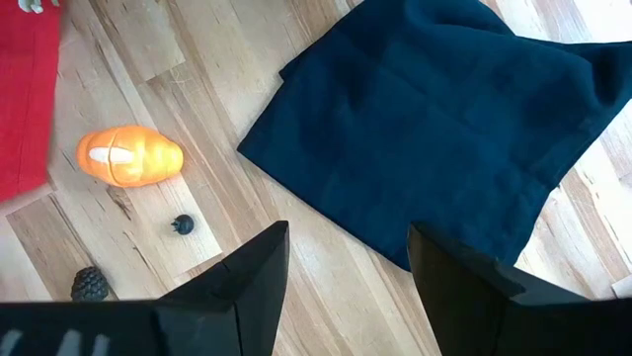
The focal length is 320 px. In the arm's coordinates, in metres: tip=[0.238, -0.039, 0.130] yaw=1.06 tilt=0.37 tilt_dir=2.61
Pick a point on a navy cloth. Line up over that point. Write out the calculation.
Navy cloth: pixel (435, 115)
Spot straight below the gripper: (335, 205)
Gap right in the image ≈ 0.076 m
Gap up in the image ≈ 0.070 m
Image right, in the arm's axes = (cos(yaw), sin(yaw)) = (cos(1.06), sin(1.06)) = (0.489, 0.872)
Image up, in the arm's axes = (-sin(yaw), cos(yaw)) = (-0.872, 0.489)
Move = gap right * image right + gap up * image up = 0.076 * (0.489, 0.872) + 0.070 * (-0.872, 0.489) = (-0.024, 0.101) m
Target = tip + move = (0.238, -0.039) + (-0.024, 0.101) = (0.214, 0.062) m
Length of the move = sqrt((-0.024)^2 + 0.101^2) = 0.104 m
Lined up before the move (within 0.02 m)? 0.104 >= 0.02, so no
